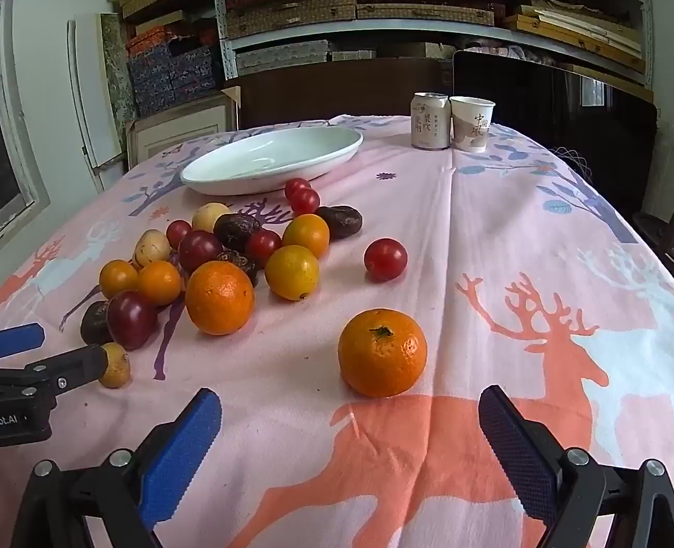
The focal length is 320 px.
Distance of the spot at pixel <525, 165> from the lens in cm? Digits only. 37.5
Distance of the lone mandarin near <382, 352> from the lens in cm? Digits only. 13.7
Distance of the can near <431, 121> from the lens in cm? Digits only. 43.7
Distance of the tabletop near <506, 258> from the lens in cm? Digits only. 22.9
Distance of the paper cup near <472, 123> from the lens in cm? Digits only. 41.7
